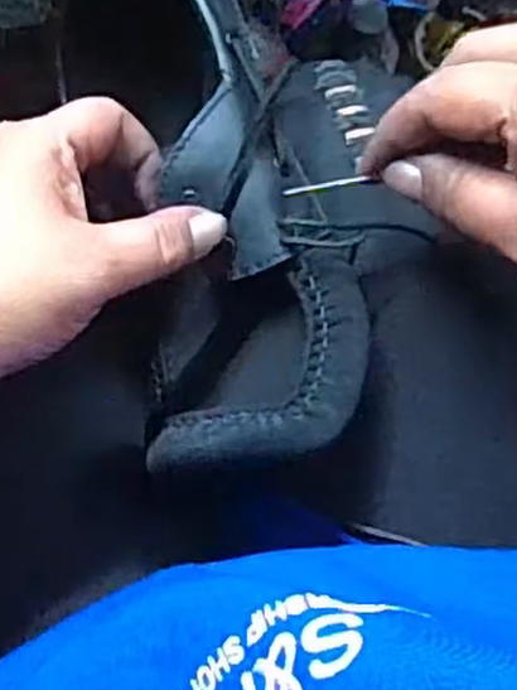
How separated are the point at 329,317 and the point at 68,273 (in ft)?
0.33

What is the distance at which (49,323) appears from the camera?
0.872 ft

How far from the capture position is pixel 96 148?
0.30 metres

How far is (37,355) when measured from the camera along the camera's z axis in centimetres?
27.3

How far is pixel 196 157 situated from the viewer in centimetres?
31.8

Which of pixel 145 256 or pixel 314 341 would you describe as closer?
pixel 145 256

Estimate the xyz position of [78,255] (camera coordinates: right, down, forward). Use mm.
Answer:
(-55, -28, 268)

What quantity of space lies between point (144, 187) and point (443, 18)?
47.3 cm

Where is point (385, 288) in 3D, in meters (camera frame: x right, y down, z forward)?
(0.047, -0.021, 0.337)

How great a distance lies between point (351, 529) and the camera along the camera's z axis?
1.098 feet

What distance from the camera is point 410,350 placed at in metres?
0.34

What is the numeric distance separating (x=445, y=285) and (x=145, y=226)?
0.12 m

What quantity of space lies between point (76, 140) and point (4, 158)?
0.092 feet

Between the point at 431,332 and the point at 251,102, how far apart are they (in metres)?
0.11

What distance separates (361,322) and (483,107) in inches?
3.37

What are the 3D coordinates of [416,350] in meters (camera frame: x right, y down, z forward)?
(0.058, 0.002, 0.338)

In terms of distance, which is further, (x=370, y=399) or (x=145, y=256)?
(x=370, y=399)

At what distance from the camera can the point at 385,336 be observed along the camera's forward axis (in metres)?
0.34

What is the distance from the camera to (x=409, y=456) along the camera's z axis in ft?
1.09

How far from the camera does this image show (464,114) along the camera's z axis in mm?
275
